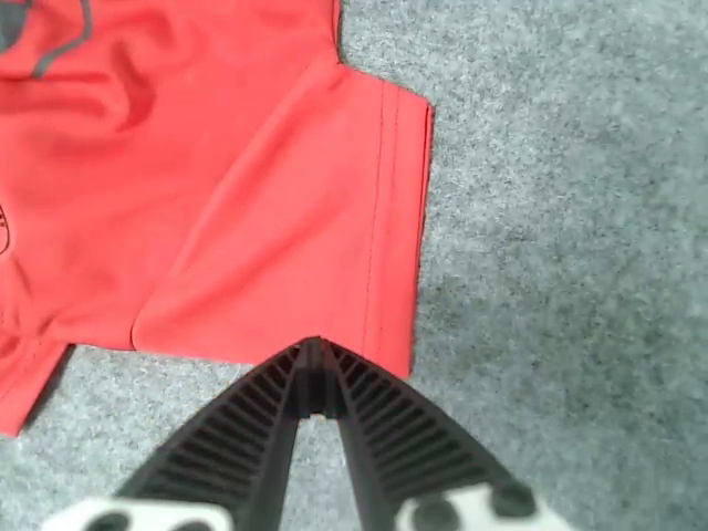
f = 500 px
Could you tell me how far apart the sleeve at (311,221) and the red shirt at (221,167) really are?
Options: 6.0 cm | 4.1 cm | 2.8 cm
4.1 cm
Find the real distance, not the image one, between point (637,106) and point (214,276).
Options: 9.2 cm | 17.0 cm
17.0 cm
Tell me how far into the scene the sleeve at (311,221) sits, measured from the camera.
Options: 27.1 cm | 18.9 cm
18.9 cm
